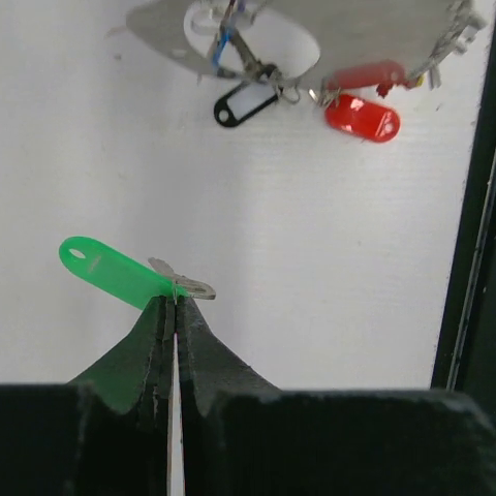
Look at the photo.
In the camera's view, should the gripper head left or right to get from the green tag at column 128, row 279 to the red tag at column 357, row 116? right
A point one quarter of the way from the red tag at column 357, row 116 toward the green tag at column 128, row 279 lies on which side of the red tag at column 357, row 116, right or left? left
